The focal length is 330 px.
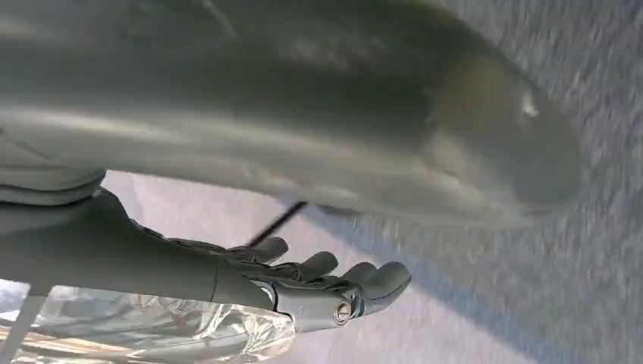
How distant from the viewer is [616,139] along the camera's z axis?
493 mm

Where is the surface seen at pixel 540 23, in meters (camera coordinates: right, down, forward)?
(0.327, -0.241, 0.487)

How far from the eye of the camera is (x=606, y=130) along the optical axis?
0.49m

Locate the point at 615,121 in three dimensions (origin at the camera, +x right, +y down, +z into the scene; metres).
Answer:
(0.439, -0.094, 0.486)

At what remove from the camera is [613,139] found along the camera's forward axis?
19.49 inches

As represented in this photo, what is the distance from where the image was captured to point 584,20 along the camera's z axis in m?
0.46

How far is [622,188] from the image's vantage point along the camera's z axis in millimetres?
513

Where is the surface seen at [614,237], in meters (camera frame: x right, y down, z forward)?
(0.489, 0.089, 0.543)

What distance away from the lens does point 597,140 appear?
19.88 inches

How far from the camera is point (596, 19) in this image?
457mm

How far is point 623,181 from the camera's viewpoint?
50.9cm

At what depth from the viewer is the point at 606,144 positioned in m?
0.50
